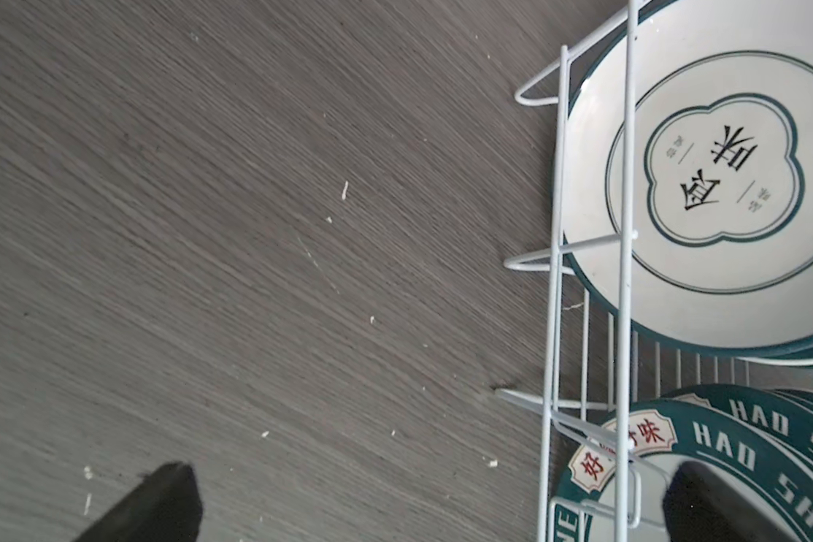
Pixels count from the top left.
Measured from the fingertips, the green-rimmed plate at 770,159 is 12 in away.
